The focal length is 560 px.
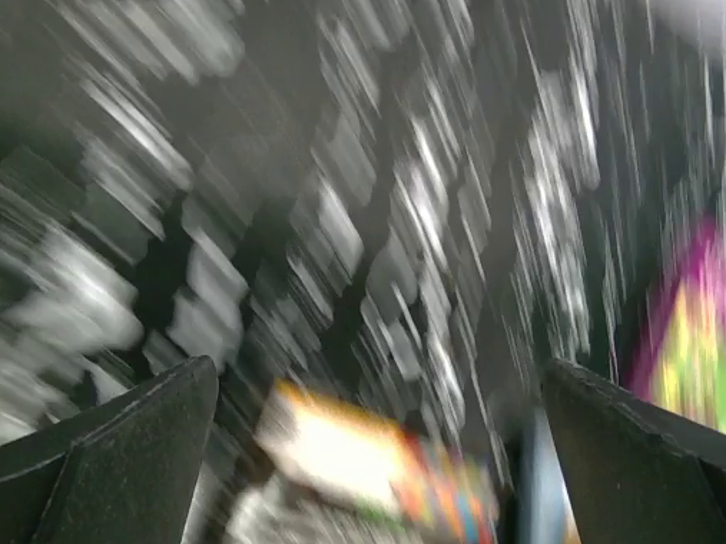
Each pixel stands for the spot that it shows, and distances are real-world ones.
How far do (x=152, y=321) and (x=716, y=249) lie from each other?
17.28 inches

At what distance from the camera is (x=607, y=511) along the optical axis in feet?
0.343

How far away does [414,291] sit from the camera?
313mm

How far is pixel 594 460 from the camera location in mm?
111

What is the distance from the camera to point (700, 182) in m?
0.461

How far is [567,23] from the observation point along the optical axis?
40.6 centimetres

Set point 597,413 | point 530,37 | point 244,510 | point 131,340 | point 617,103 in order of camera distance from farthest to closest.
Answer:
1. point 617,103
2. point 530,37
3. point 131,340
4. point 244,510
5. point 597,413

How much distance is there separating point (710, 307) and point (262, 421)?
13.71 inches

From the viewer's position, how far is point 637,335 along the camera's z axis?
1.301 feet

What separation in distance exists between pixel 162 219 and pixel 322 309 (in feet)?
0.285

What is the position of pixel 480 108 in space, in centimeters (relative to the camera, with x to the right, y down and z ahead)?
(7.5, -10.4, 35.5)

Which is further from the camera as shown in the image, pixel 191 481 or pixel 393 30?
pixel 393 30

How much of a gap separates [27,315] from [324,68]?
18.8 cm

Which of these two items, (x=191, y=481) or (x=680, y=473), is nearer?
(x=680, y=473)

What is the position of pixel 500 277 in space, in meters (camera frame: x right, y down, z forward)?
(0.086, 0.003, 0.344)

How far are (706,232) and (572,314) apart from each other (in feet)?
0.598

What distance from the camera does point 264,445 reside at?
0.769ft

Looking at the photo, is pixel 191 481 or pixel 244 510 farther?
pixel 244 510

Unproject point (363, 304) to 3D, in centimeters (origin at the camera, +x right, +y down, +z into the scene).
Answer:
(0.0, 1.7, 29.7)

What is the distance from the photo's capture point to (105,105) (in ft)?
0.826

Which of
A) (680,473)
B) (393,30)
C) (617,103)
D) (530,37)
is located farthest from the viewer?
(617,103)

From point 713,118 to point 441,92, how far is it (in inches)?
11.87

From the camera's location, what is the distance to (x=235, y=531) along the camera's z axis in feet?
0.717
